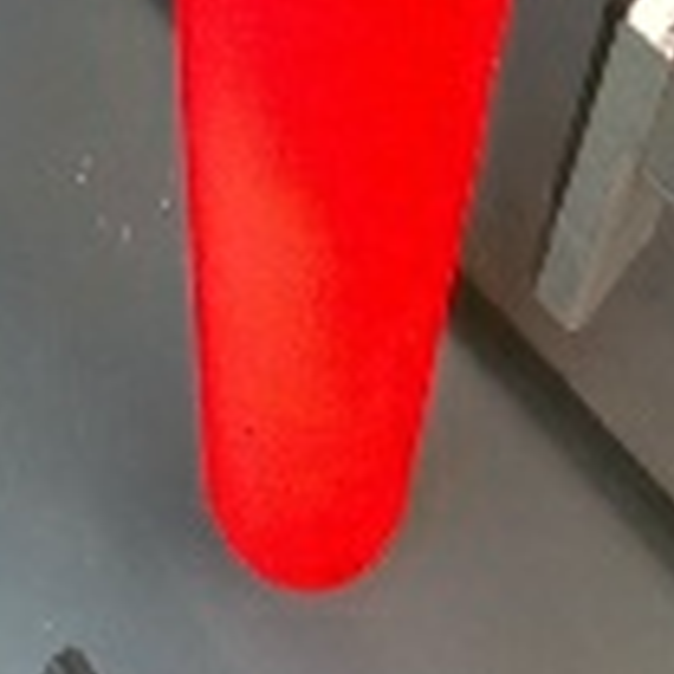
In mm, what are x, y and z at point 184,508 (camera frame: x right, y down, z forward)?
(-36, 30, 241)

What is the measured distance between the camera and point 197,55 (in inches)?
5.45

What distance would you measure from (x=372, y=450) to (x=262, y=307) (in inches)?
1.67

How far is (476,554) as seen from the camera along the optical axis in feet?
0.794

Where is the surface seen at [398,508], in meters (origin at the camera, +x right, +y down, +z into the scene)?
(0.014, 0.029, 0.234)

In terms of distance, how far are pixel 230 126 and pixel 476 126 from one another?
0.122 feet

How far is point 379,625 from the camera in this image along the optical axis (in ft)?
0.766

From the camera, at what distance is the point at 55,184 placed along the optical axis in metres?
0.276

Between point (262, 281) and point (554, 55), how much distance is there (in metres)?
0.118

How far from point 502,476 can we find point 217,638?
0.243 feet

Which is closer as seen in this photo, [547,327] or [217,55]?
[217,55]

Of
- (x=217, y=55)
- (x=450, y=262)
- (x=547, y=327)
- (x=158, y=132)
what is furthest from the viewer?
(x=158, y=132)

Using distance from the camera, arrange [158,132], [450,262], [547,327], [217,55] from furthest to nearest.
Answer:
[158,132] > [547,327] > [450,262] > [217,55]

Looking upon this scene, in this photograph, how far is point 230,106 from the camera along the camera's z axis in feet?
0.452

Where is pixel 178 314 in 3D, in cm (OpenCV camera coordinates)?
(-4.1, -0.5, 26.2)

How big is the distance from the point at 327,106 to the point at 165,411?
0.132 m

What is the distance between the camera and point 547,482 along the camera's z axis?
25.1 cm

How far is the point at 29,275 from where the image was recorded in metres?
0.263

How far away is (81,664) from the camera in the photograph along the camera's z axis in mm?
190

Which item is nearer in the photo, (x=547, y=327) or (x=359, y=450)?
(x=359, y=450)

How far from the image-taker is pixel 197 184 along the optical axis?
0.160m

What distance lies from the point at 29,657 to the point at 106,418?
4.6 cm
